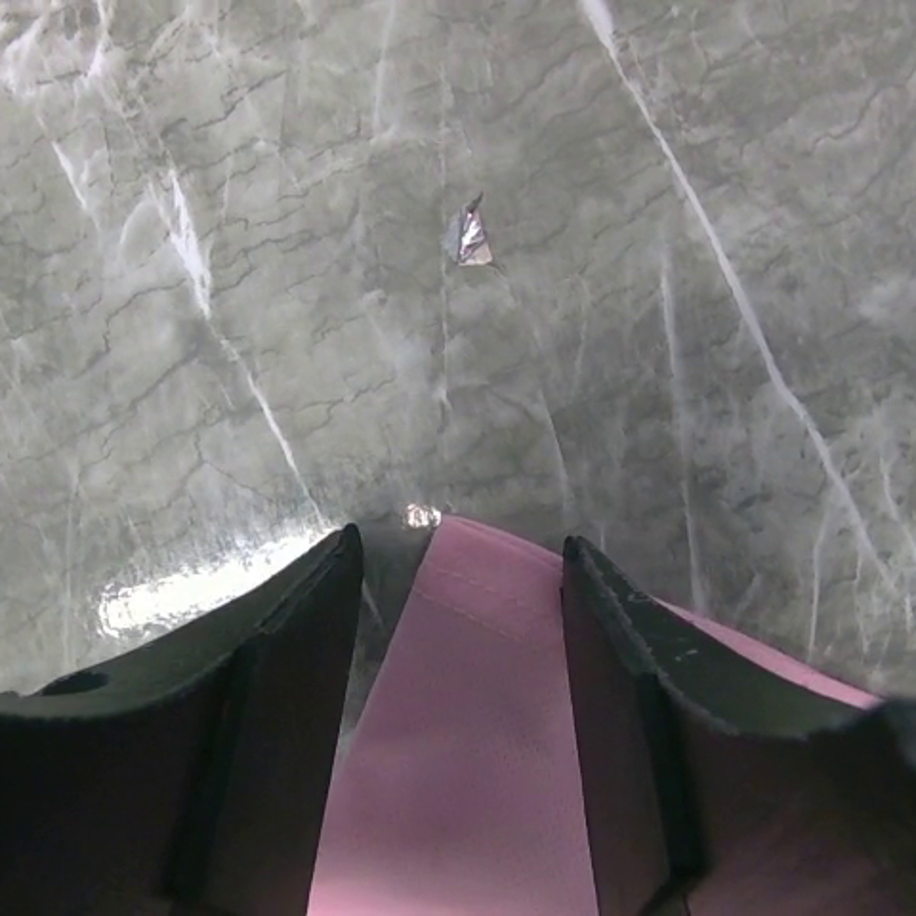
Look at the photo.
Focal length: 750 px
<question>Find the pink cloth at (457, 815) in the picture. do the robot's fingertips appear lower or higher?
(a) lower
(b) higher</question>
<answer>b</answer>
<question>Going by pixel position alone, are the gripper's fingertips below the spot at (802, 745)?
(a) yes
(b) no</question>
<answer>b</answer>
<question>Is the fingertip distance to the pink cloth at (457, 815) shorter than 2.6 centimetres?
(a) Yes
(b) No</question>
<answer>b</answer>
